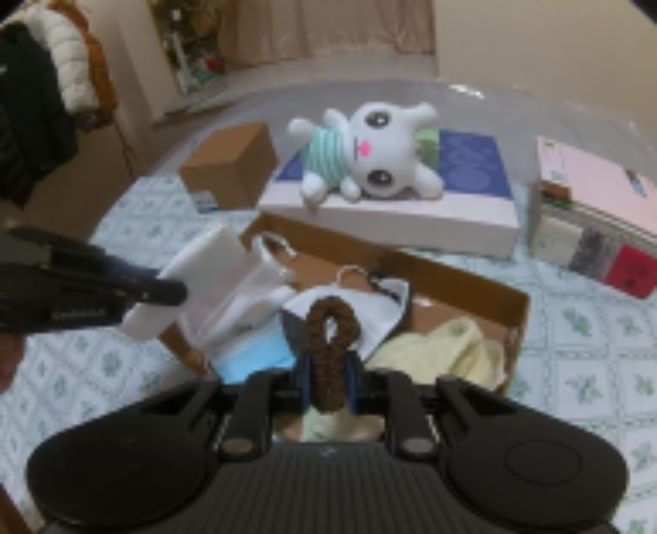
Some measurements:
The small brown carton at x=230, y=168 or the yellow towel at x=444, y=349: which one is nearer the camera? yellow towel
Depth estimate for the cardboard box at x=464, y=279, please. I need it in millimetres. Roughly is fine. 276
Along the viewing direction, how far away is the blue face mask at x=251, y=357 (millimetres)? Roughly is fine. 278
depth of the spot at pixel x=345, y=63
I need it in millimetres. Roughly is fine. 1218
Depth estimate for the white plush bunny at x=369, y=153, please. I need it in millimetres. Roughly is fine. 322
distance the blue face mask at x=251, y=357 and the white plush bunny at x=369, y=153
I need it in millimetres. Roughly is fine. 252
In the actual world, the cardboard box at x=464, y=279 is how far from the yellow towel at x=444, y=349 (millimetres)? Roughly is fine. 104
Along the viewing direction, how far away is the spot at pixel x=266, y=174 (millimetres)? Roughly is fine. 528
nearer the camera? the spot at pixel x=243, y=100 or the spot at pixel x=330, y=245 spot at pixel x=330, y=245
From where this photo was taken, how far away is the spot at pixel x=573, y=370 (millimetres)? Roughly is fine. 237
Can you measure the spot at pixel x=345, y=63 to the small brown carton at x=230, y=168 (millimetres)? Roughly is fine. 1211
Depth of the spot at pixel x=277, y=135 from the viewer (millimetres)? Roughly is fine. 659
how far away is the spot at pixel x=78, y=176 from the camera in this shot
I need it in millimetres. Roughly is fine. 1030
